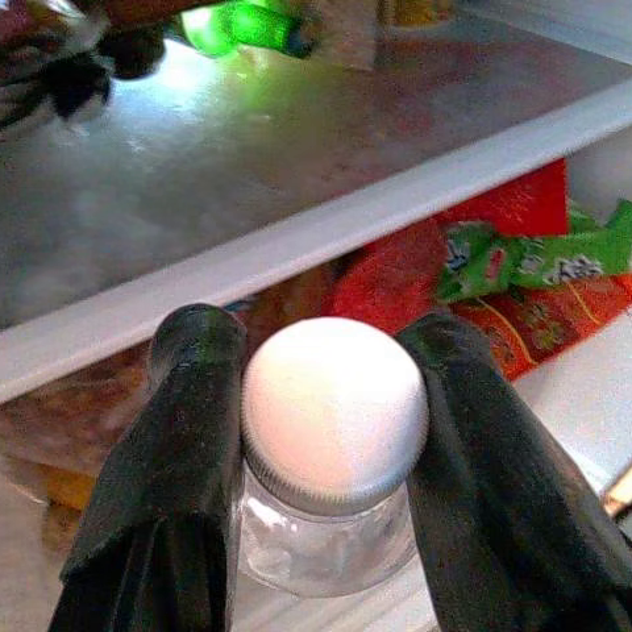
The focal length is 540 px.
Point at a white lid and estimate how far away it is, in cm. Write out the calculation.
Pixel: (333, 400)
Edge pixels: (335, 317), (335, 514)
Apparent size = 514 - 317 = 197 px
Actual size ≈ 2.8 cm
Depth = focal length · actual size / apparent size = 540 · 2.8 / 197 = 7.7 cm
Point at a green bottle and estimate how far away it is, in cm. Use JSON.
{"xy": [216, 29], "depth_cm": 45.0}
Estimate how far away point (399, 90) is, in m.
0.403
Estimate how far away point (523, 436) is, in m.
0.064
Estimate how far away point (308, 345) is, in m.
0.079
